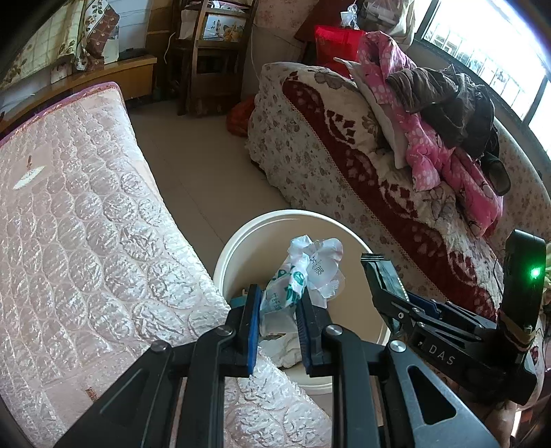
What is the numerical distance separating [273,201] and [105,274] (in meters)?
0.779

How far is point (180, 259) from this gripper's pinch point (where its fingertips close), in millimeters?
77

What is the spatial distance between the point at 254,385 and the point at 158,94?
1.758 meters

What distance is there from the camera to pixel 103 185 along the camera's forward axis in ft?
0.535

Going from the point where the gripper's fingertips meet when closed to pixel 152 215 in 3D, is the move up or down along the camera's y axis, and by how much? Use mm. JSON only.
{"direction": "up", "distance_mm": 53}

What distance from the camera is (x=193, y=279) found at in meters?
0.145

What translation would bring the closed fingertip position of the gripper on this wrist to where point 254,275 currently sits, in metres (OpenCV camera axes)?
(-0.043, 0.049, 0.316)

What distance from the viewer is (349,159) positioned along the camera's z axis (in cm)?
51.6

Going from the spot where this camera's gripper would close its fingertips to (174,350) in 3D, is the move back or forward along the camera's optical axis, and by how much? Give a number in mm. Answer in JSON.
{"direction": "back", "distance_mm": 66}

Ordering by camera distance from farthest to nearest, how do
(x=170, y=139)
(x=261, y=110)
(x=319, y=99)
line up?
(x=170, y=139), (x=261, y=110), (x=319, y=99)

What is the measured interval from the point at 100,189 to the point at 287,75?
0.646 m

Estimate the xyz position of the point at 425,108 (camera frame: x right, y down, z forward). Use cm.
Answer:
(41.4, -35.3, 39.1)

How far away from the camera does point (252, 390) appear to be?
11.1cm

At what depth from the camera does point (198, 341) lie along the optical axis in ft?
0.218

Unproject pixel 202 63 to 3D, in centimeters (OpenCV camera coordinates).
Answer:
(-45.7, -109.2, 94.3)

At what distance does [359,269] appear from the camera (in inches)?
13.68

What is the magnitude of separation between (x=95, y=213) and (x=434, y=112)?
73.3 cm

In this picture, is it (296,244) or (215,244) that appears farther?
(215,244)

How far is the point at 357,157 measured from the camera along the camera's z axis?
1.648 ft

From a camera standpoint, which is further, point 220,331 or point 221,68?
point 221,68

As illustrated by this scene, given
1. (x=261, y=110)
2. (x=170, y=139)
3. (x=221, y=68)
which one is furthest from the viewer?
(x=221, y=68)

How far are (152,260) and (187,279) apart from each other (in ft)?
0.108

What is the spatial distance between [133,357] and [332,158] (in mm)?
600

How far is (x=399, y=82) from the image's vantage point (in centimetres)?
36.9

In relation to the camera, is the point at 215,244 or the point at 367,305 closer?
the point at 367,305

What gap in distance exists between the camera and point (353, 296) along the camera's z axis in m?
0.362

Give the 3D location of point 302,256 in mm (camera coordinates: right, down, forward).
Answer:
(16, 12, 124)
